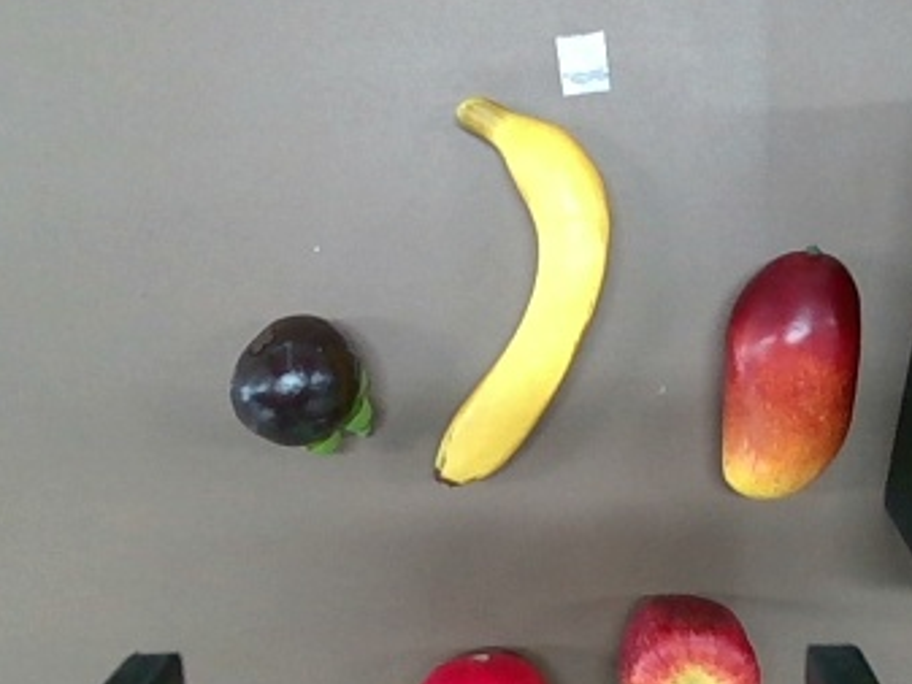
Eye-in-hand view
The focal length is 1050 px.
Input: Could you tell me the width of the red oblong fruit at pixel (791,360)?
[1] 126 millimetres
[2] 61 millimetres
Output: 2
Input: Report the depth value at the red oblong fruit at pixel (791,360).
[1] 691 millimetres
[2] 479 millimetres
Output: 2
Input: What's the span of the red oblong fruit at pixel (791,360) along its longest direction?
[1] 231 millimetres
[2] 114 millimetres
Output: 2
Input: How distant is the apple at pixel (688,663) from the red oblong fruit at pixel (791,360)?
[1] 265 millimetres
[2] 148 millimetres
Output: 2
